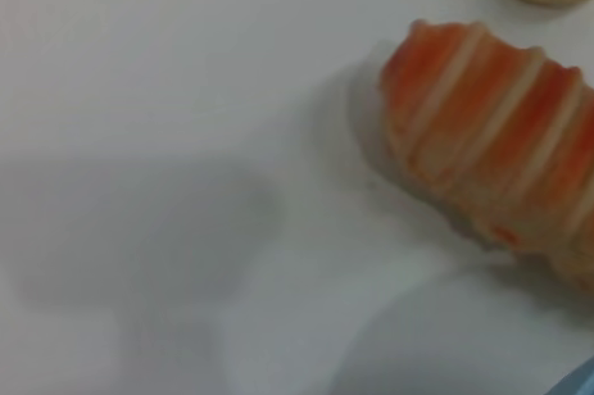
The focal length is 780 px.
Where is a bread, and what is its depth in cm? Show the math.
Position in the image: (531, 167)
Edges: (503, 249), (584, 82)
Size in the image = √((584 - 503)² + (249 - 82)²) = 186 px
Actual size ≈ 6.0 cm
Depth = focal length · actual size / size in the image = 780 · 6.0 / 186 = 25.2 cm
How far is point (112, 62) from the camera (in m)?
0.294
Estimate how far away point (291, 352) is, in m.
0.263
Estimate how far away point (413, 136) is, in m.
0.250
